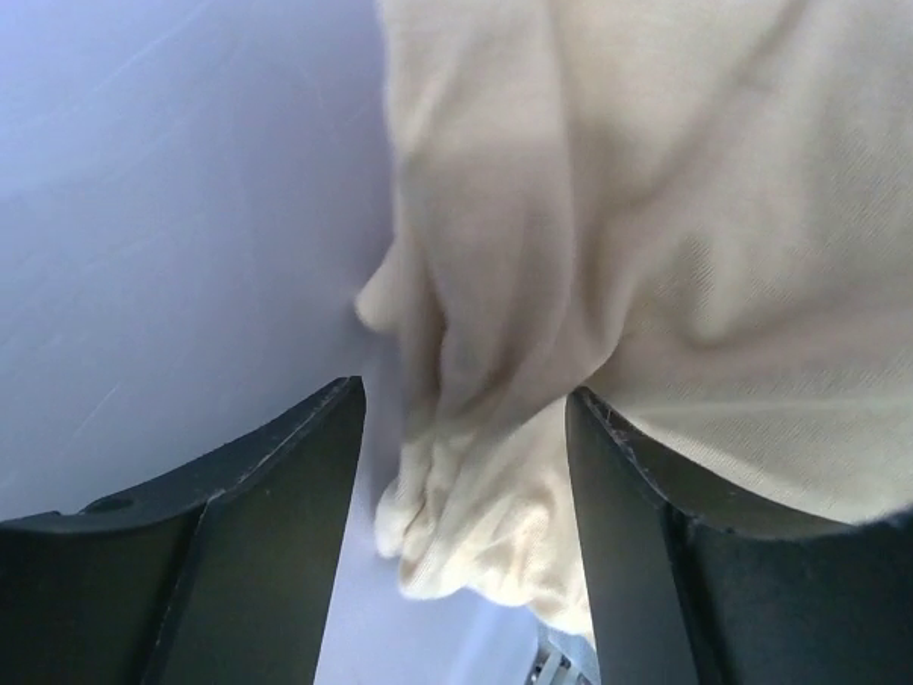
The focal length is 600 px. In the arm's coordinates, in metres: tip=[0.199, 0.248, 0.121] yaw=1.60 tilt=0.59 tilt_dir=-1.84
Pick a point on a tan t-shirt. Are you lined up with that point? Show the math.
Tan t-shirt: at (682, 244)
Where the gripper would land: (461, 396)
Offset right in the picture ≈ 0.037 m
Offset up in the picture ≈ 0.043 m
Picture right, in the arm's axes = (cos(yaw), sin(yaw)) = (cos(1.60), sin(1.60)) = (-0.029, 1.000)
Picture up, in the arm's axes = (-sin(yaw), cos(yaw)) = (-1.000, -0.029)
Move = offset right × picture right + offset up × picture up = 0.037 × (-0.029, 1.000) + 0.043 × (-1.000, -0.029) = (-0.044, 0.036) m
New position = tip + move = (0.199, 0.248) + (-0.044, 0.036) = (0.155, 0.284) m
Length of the move = √((-0.044)² + 0.036²) = 0.057 m
Lined up (within 0.02 m)? 0.057 ≥ 0.02, so no
